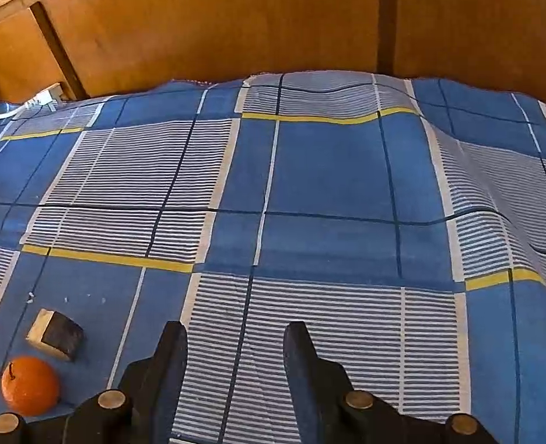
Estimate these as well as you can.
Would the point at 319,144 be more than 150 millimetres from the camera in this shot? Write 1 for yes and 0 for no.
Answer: 1
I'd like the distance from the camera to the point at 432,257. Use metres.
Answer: approx. 0.220 metres
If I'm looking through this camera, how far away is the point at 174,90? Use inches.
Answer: approx. 14.3 inches
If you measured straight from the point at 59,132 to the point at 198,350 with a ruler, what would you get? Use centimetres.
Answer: approx. 31.2 centimetres
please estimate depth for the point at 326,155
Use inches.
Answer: approx. 11.2 inches
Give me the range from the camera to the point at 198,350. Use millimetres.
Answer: approx. 199 millimetres
